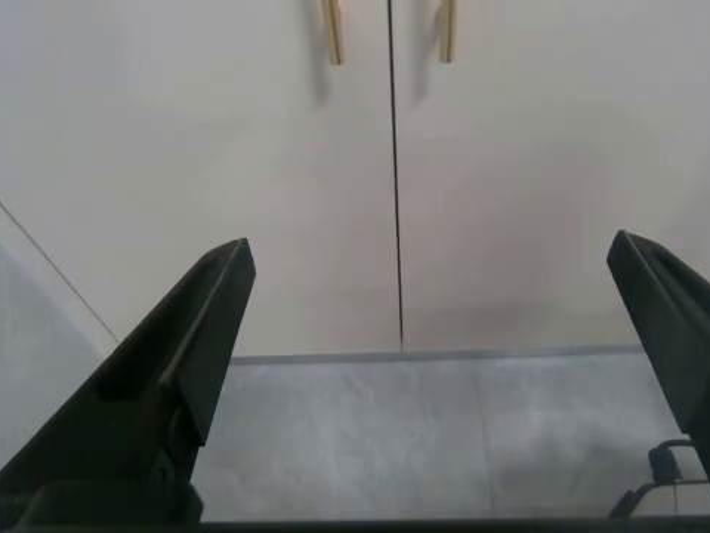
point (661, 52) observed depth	13.7 inches.
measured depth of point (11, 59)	14.8 inches.
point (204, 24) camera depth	13.8 inches.
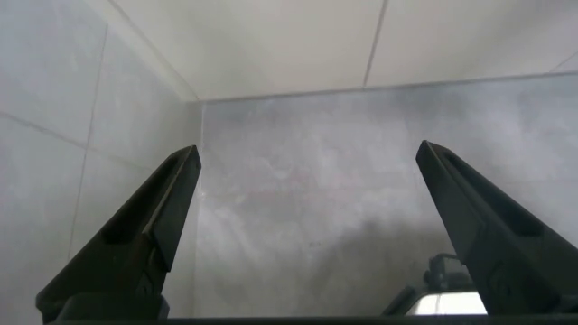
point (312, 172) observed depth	29.3 inches.
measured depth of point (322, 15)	17.6 inches.
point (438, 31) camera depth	19.2 inches.
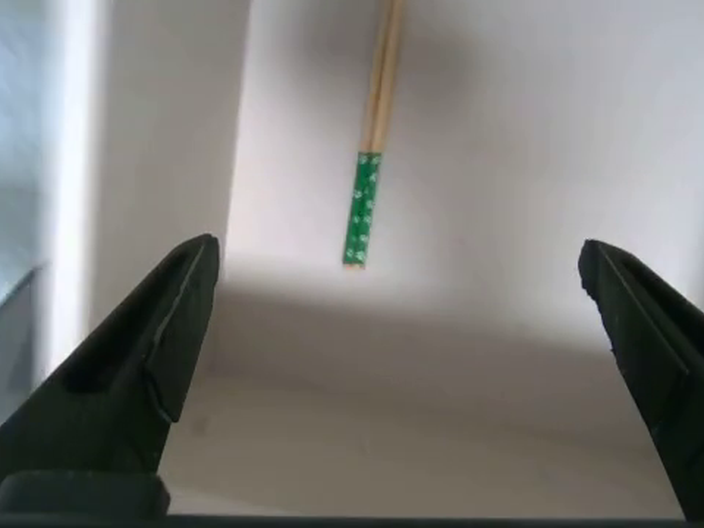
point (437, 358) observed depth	13.6 inches.
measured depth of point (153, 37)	8.6 inches.
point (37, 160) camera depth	28.2 inches.
